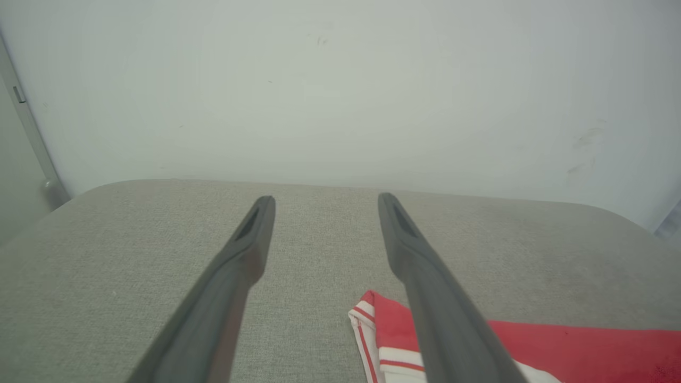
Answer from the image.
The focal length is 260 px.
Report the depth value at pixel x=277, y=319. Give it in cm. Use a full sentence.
Measured from the camera, pixel x=277, y=319 is 25 centimetres away.
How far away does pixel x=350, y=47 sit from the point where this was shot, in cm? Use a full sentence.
The distance from the camera to pixel x=350, y=47 is 56 centimetres.
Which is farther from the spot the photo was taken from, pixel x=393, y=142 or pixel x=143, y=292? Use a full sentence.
In this photo, of pixel x=393, y=142 and pixel x=143, y=292, the more distant one is pixel x=393, y=142.
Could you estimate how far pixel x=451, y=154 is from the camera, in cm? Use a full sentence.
From where the picture was taken, pixel x=451, y=154 is about 69 centimetres away.
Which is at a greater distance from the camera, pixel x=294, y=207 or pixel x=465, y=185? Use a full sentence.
Comparing pixel x=465, y=185 and pixel x=294, y=207, the more distant object is pixel x=465, y=185.
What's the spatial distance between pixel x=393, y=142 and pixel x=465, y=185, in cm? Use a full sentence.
Between pixel x=393, y=142 and pixel x=465, y=185, the distance is 26 centimetres.
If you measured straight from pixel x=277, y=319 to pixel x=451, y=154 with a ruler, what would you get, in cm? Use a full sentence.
As the crow flies, pixel x=277, y=319 to pixel x=451, y=154 is 60 centimetres.
